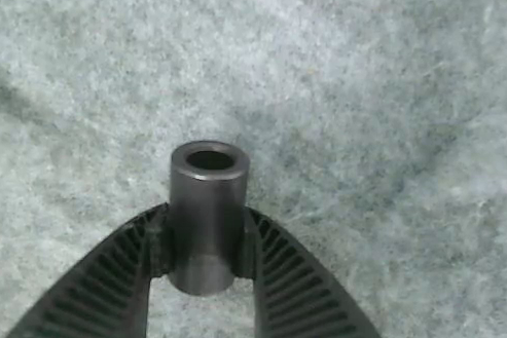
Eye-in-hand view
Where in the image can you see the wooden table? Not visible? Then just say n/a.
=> n/a
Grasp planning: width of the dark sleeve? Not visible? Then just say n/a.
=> 0.8 inches
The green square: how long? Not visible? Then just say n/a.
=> n/a
